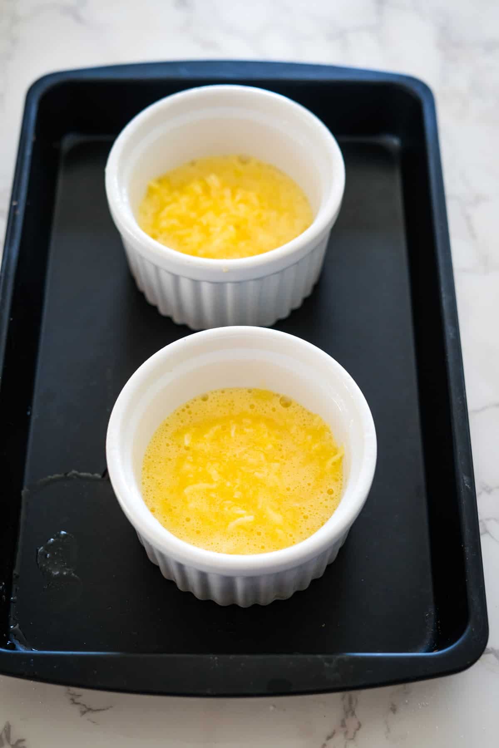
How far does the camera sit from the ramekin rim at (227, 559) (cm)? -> 47.3 centimetres
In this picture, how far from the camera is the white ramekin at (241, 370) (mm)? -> 530 millimetres
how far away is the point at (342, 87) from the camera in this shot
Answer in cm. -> 60.0 centimetres
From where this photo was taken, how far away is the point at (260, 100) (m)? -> 0.578 metres
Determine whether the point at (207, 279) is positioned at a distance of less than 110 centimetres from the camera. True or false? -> true
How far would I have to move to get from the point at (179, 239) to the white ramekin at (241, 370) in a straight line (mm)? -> 70 millimetres
